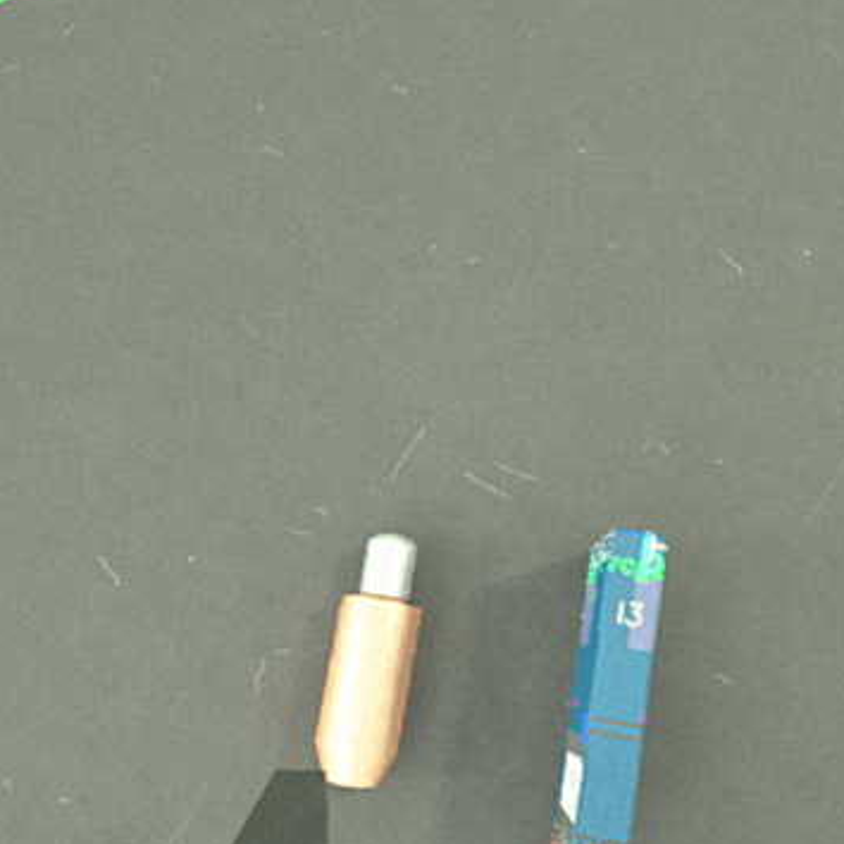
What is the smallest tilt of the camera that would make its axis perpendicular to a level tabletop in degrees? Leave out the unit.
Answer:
14
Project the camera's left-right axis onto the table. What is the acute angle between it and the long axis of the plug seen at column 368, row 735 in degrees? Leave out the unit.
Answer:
80
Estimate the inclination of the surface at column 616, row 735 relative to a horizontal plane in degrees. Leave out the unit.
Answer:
0
